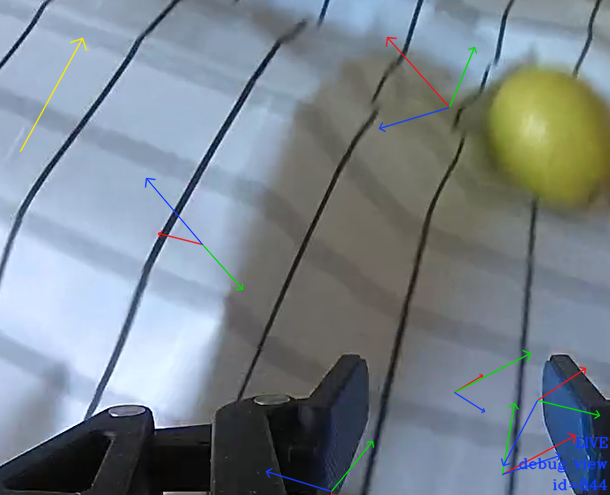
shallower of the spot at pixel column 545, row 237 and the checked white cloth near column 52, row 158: checked white cloth near column 52, row 158
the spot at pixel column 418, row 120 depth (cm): 27.6
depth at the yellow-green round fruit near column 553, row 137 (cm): 26.0
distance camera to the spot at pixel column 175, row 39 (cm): 24.0
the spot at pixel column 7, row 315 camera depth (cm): 19.5
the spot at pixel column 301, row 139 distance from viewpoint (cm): 22.8
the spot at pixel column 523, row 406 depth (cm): 22.4
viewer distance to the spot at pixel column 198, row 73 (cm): 23.3
